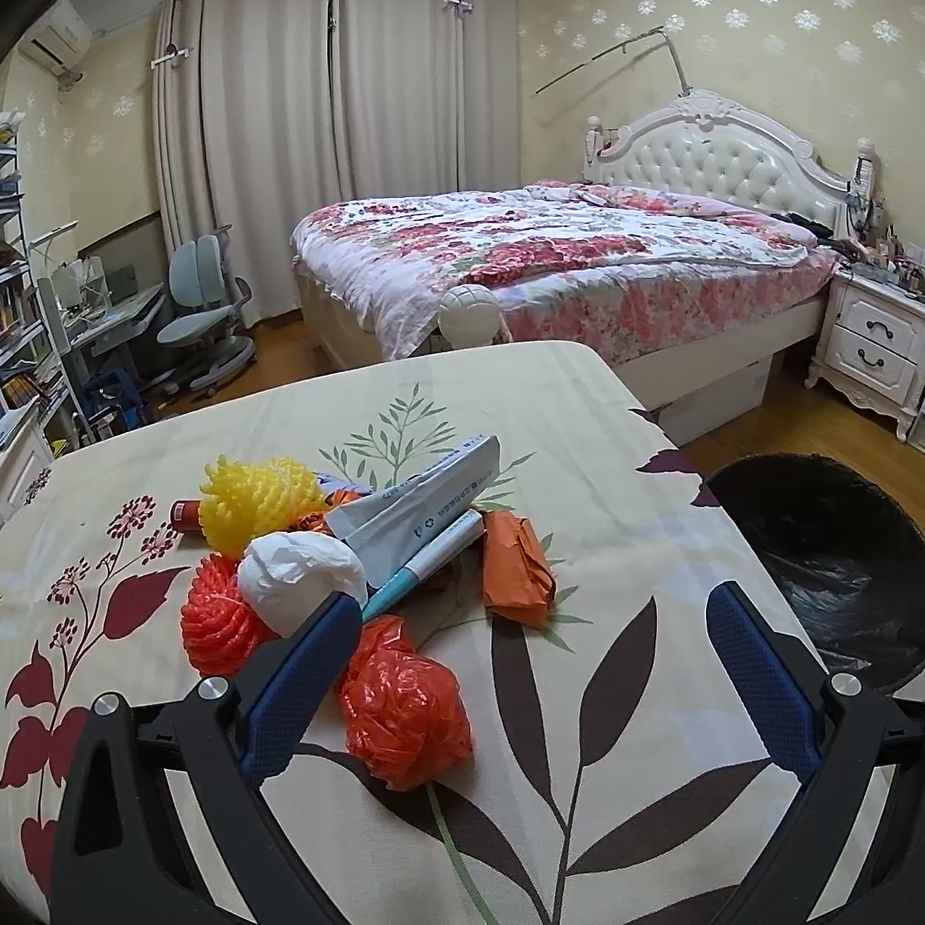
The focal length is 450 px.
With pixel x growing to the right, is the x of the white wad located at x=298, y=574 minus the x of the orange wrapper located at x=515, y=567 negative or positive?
Negative.
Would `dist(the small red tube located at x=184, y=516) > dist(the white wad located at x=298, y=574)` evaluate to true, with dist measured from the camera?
Yes.
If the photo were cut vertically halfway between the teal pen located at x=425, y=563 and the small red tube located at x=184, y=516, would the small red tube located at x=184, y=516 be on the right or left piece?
Left.
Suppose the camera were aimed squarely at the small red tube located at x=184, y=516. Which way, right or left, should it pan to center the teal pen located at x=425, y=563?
Right.
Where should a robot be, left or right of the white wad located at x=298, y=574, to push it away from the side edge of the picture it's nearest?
Left.
